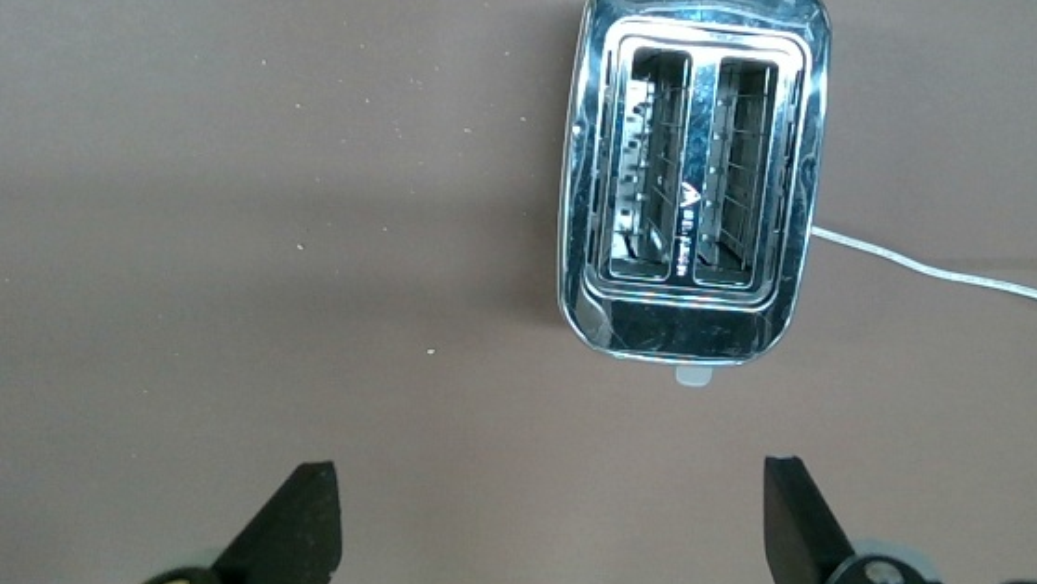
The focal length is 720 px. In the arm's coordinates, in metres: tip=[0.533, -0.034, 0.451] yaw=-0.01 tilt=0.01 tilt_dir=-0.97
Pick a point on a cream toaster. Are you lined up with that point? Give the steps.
Cream toaster: pixel (692, 190)
Going straight down, the gripper lands at: (573, 250)
Offset right in the image ≈ 0.071 m
Offset up in the image ≈ 0.037 m
Image right, in the arm's axes = (cos(yaw), sin(yaw)) = (cos(-0.01), sin(-0.01)) = (1.000, -0.010)
Image up, in the arm's axes = (-sin(yaw), cos(yaw)) = (0.010, 1.000)
Move = offset right × image right + offset up × image up = 0.071 × (1.000, -0.010) + 0.037 × (0.010, 1.000) = (0.071, 0.036) m
Goal = tip + move = (0.533, -0.034) + (0.071, 0.036) = (0.604, 0.002) m
Distance to move = √(0.071² + 0.036²) = 0.080 m
Lined up (within 0.02 m)? 0.080 ≥ 0.02, so no
